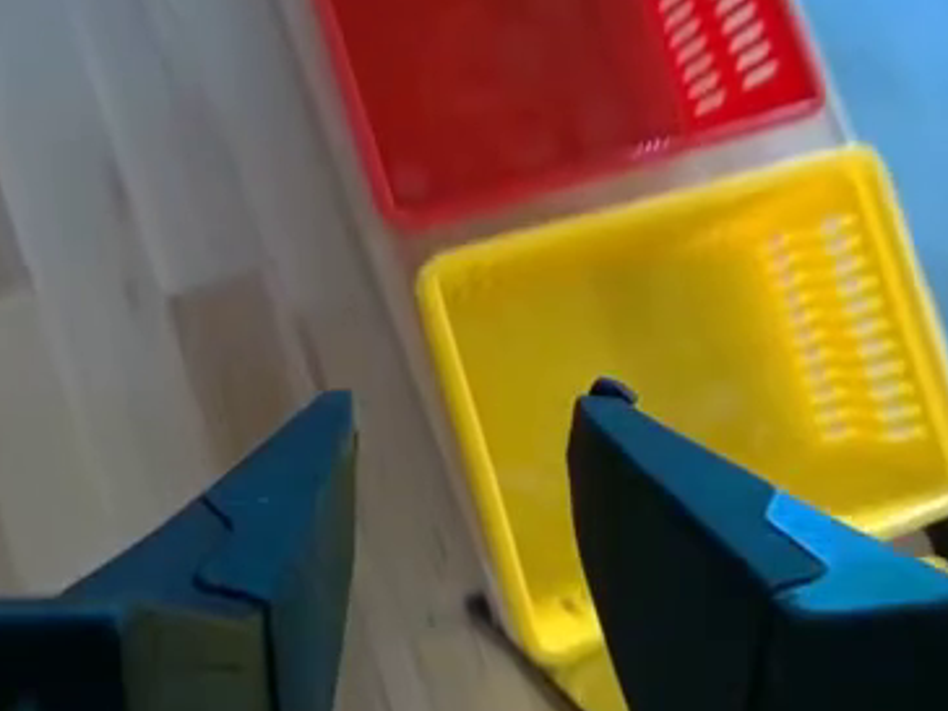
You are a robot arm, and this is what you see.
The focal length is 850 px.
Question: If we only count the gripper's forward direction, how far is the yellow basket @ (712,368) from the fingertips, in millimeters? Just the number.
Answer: 187

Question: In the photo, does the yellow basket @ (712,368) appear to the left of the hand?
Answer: No

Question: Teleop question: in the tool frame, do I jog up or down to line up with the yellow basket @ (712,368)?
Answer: down

